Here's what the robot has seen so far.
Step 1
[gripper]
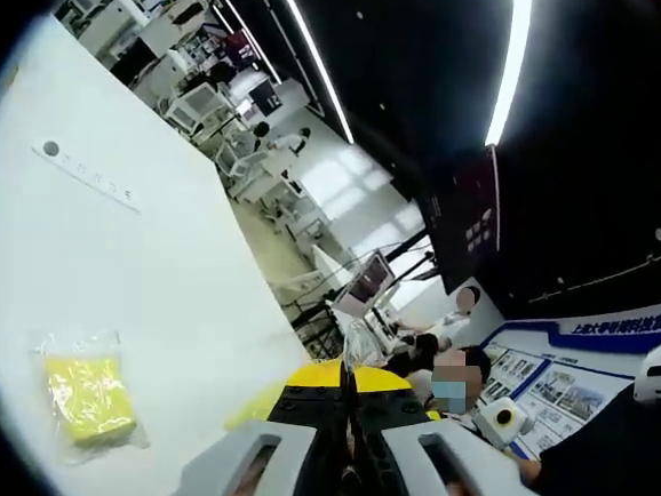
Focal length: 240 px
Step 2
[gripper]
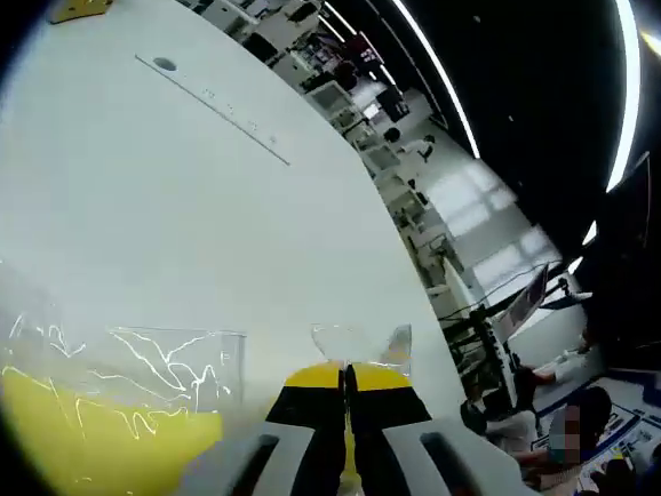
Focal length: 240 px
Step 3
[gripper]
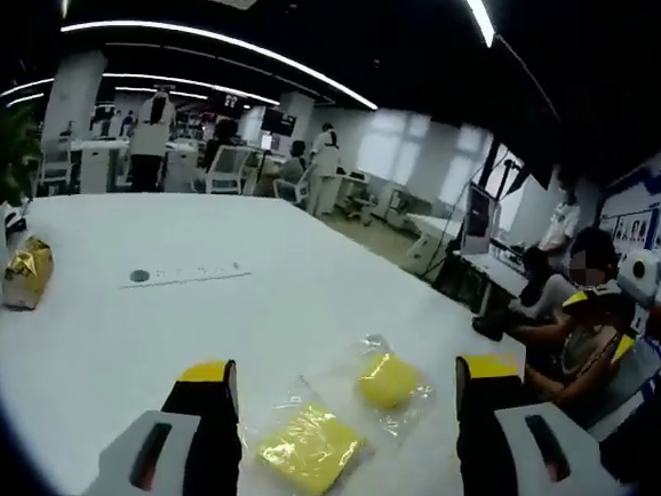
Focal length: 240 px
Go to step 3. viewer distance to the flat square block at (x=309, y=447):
0.16 m
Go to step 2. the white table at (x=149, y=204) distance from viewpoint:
0.13 m
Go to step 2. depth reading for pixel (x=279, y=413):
0.06 m
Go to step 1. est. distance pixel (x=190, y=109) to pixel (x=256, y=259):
1.93 m
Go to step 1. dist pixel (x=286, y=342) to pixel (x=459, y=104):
2.90 m
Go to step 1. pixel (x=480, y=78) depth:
1.58 m
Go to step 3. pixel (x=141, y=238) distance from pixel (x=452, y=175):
4.92 m
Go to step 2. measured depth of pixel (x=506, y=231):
3.86 m
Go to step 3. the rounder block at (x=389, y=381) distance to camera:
0.26 m
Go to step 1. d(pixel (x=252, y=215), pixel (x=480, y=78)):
3.78 m
